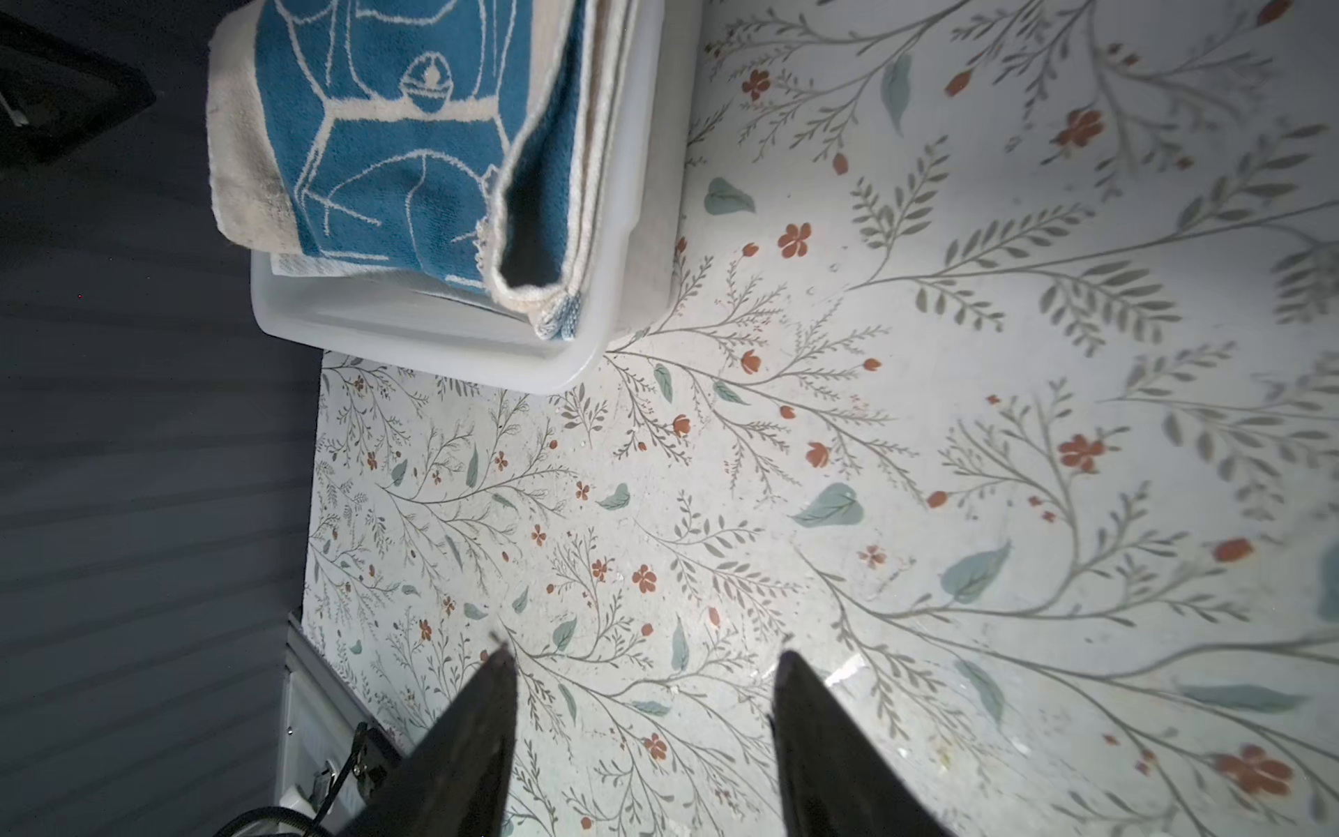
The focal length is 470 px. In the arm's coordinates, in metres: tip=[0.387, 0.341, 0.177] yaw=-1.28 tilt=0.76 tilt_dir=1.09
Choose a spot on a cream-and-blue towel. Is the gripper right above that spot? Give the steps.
Cream-and-blue towel: pixel (411, 123)
Spot straight below the gripper: (828, 526)
Error right in the picture ≈ -0.220 m
Error up in the picture ≈ 0.220 m
Picture right, in the arm's axes = (cos(yaw), sin(yaw)) = (cos(-1.28), sin(-1.28)) = (0.287, -0.958)
Picture up, in the arm's axes = (-sin(yaw), cos(yaw)) = (0.958, 0.287)
Move = error right · picture right + error up · picture up = -0.220 · (0.287, -0.958) + 0.220 · (0.958, 0.287) = (0.148, 0.274) m
New position = tip + move = (0.387, 0.341) + (0.148, 0.274) = (0.535, 0.615) m
Length of the move = √(0.148² + 0.274²) = 0.311 m
Lined up (within 0.02 m)? 0.311 ≥ 0.02, so no
